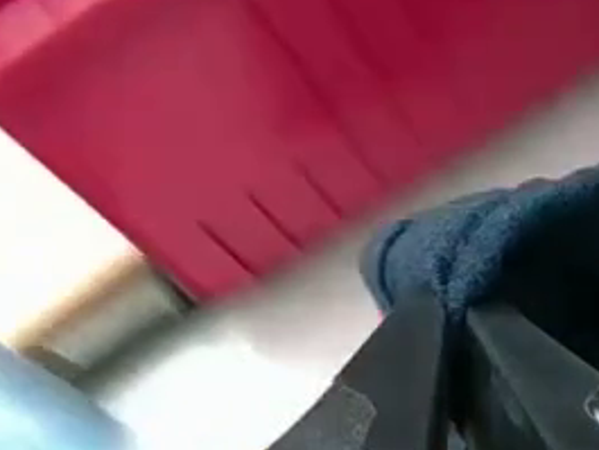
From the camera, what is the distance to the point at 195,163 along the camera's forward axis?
0.41m

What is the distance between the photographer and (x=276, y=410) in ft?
1.41

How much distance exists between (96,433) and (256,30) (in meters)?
0.26

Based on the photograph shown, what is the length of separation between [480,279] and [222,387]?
1.237 ft

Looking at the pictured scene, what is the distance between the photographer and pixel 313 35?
1.197ft

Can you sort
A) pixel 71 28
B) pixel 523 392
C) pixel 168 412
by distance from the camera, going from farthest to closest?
pixel 168 412 > pixel 71 28 > pixel 523 392

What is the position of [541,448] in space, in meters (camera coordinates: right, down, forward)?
(0.021, 0.020, 0.063)

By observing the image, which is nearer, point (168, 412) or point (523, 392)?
point (523, 392)

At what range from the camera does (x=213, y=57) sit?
14.37 inches

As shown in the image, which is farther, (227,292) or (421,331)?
(227,292)

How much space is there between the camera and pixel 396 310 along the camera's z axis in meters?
0.10

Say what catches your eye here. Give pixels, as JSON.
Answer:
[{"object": "garment", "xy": [432, 277]}]

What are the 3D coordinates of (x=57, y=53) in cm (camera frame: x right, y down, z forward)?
(-10.7, -7.7, 33.9)

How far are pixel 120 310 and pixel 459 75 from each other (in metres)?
0.29

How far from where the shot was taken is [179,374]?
48.9 centimetres

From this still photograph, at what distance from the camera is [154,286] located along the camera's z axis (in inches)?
20.66

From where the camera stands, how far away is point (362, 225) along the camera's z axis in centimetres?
46.9

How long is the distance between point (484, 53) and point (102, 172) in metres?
0.21
